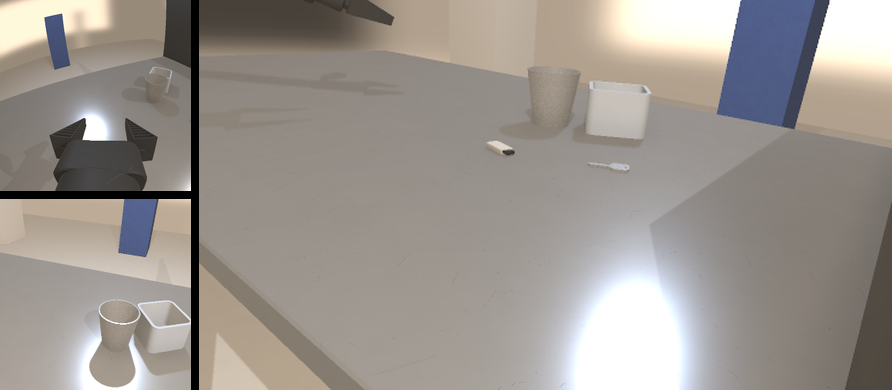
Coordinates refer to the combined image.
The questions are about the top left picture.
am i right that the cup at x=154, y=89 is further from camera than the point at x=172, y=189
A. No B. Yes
B

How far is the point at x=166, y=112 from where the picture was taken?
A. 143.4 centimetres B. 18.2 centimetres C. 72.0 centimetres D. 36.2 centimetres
D

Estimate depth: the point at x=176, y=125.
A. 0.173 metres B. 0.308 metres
B

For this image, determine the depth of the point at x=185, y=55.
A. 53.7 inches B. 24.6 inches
B

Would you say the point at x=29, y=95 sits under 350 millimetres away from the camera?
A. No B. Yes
A

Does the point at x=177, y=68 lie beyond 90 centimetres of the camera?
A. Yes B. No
B

